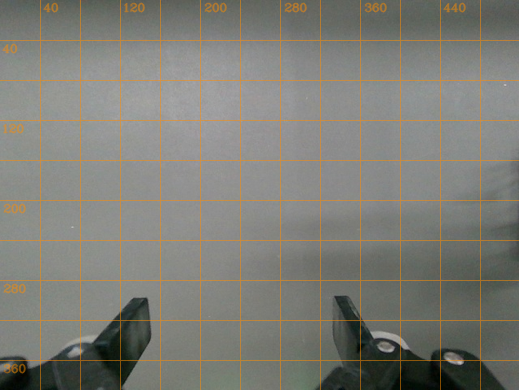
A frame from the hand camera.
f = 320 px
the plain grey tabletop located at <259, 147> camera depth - 0.563 m
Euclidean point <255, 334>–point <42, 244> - 0.448 m
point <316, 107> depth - 0.551 m
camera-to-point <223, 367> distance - 0.640 m
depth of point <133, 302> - 0.142 m
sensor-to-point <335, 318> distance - 0.144 m
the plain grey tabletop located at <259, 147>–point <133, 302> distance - 0.447 m
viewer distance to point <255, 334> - 0.627 m
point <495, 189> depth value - 0.576 m
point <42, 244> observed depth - 0.596 m
